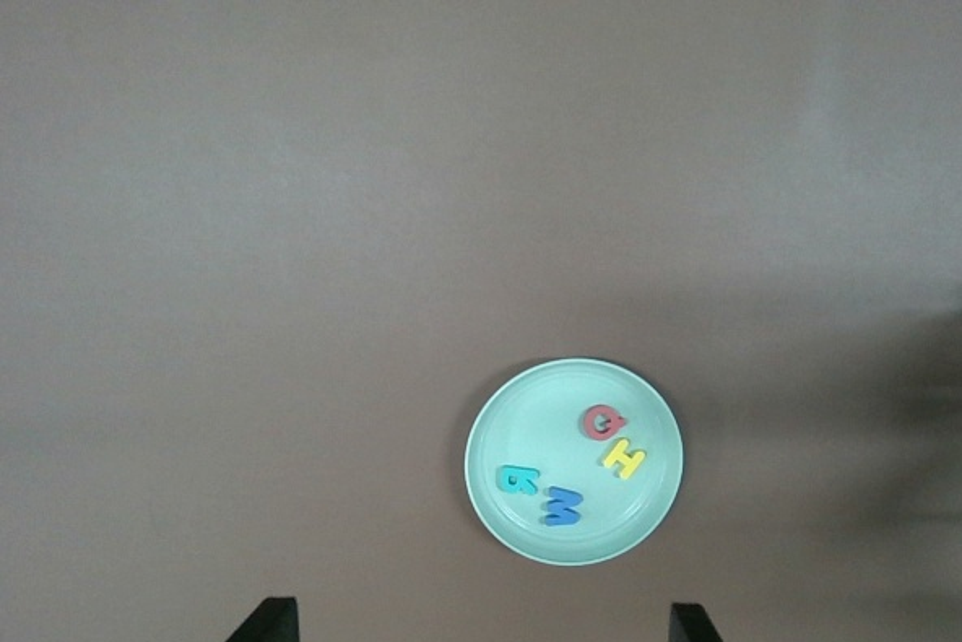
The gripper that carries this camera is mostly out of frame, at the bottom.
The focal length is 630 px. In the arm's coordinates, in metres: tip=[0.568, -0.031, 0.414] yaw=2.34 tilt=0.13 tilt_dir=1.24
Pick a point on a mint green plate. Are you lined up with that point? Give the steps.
Mint green plate: at (532, 446)
Where the gripper would land: (486, 373)
Offset right in the picture ≈ 0.040 m
Offset up in the picture ≈ -0.071 m
Picture right, in the arm's axes = (cos(yaw), sin(yaw)) = (cos(2.34), sin(2.34)) = (-0.696, 0.718)
Picture up, in the arm's axes = (-sin(yaw), cos(yaw)) = (-0.718, -0.696)
Move = offset right * picture right + offset up * picture up = 0.040 * (-0.696, 0.718) + (-0.071) * (-0.718, -0.696) = (0.023, 0.078) m
Target = tip + move = (0.568, -0.031) + (0.023, 0.078) = (0.591, 0.047) m
Distance to move = sqrt(0.023^2 + 0.078^2) = 0.081 m
Lined up (within 0.02 m)? 0.081 >= 0.02, so no
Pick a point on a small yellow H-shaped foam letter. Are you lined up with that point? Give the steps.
Small yellow H-shaped foam letter: at (619, 454)
Where the gripper would land: (486, 373)
Offset right in the picture ≈ 0.121 m
Offset up in the picture ≈ -0.079 m
Picture right, in the arm's axes = (cos(yaw), sin(yaw)) = (cos(2.34), sin(2.34)) = (-0.696, 0.718)
Picture up, in the arm's axes = (-sin(yaw), cos(yaw)) = (-0.718, -0.696)
Move = offset right * picture right + offset up * picture up = 0.121 * (-0.696, 0.718) + (-0.079) * (-0.718, -0.696) = (-0.027, 0.142) m
Target = tip + move = (0.568, -0.031) + (-0.027, 0.142) = (0.541, 0.111) m
Distance to move = sqrt((-0.027)^2 + 0.142^2) = 0.145 m
Lined up (within 0.02 m)? 0.145 >= 0.02, so no
